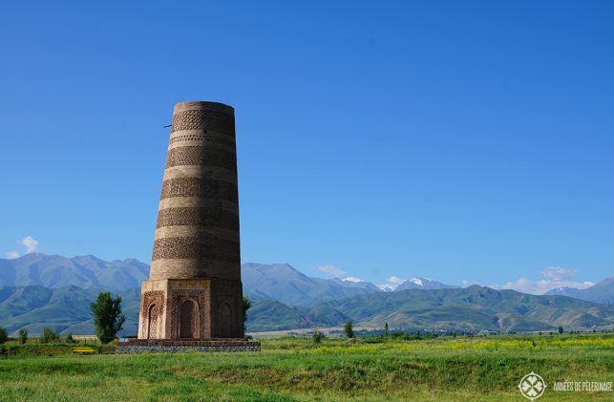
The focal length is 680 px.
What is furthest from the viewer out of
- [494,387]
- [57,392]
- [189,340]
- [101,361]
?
[189,340]

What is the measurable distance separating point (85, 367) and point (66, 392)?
29.5 ft

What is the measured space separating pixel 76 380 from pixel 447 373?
17.2 metres

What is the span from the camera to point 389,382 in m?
31.6

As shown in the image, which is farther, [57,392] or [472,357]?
[472,357]

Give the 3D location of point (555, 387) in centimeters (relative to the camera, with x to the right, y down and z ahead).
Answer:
(1122, 842, 3095)

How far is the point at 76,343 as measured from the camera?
59.6m

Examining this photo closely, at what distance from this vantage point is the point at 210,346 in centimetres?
4525

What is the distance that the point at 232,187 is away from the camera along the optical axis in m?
52.4

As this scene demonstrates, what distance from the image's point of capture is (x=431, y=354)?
38.0m

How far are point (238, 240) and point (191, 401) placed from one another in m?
28.0

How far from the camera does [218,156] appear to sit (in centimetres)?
5169

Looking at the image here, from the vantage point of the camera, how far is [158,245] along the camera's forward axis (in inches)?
1997

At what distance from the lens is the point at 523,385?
103 ft

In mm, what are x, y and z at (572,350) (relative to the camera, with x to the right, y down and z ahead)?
(15991, 9031, 41250)

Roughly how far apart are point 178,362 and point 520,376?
56.6 ft

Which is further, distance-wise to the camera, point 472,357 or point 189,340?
point 189,340

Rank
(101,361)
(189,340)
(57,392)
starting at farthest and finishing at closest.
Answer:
1. (189,340)
2. (101,361)
3. (57,392)

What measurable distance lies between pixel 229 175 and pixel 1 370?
22524mm

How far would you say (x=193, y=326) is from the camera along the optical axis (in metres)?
47.9

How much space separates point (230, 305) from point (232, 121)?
570 inches

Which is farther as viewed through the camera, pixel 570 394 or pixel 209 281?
pixel 209 281

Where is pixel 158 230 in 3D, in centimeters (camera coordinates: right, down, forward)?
(-1108, 222, 5125)
